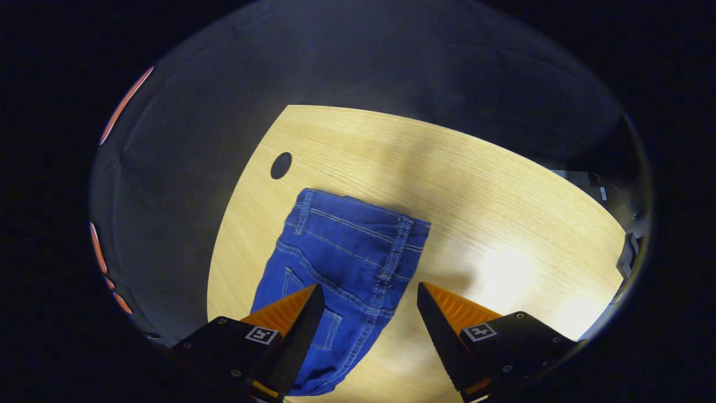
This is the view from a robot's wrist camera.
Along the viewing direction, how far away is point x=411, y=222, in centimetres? around 16.6 cm
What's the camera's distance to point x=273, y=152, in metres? around 0.331 m
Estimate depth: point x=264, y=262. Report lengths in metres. around 0.260 m
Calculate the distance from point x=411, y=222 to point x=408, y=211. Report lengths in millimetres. around 19 mm
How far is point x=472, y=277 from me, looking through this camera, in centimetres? around 13.6 cm
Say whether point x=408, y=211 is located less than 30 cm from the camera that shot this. yes
